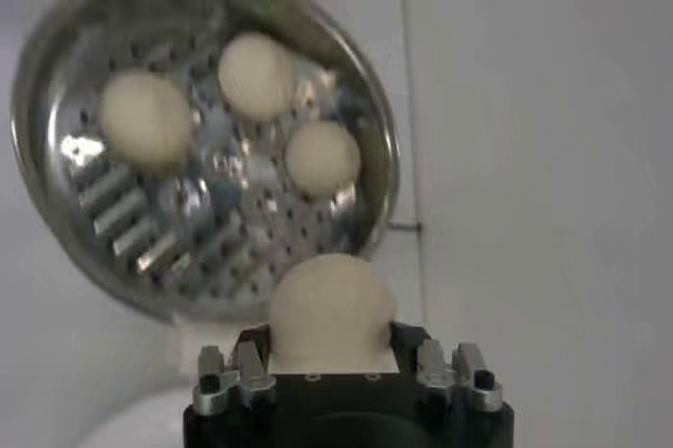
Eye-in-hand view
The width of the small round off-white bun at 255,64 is 3 in.
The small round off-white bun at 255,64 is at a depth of 15 in.
